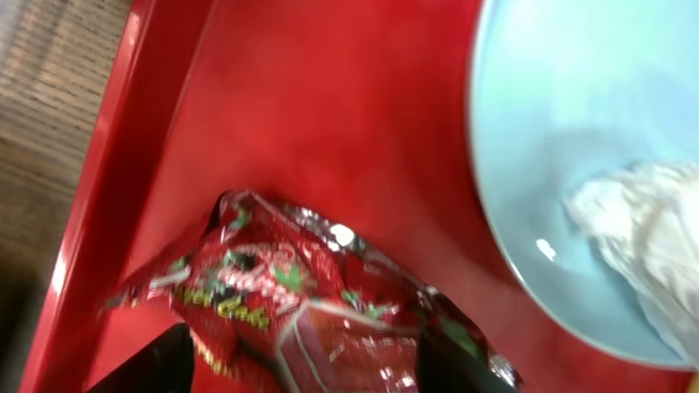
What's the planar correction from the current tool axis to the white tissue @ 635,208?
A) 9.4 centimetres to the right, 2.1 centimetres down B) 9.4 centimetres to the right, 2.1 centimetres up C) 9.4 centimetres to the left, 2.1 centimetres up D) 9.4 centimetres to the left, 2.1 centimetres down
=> B) 9.4 centimetres to the right, 2.1 centimetres up
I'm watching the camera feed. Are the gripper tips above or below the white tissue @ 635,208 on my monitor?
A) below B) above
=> A) below
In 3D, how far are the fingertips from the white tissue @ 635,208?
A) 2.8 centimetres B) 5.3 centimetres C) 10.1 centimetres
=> C) 10.1 centimetres
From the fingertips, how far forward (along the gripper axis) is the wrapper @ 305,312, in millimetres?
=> 18 millimetres.
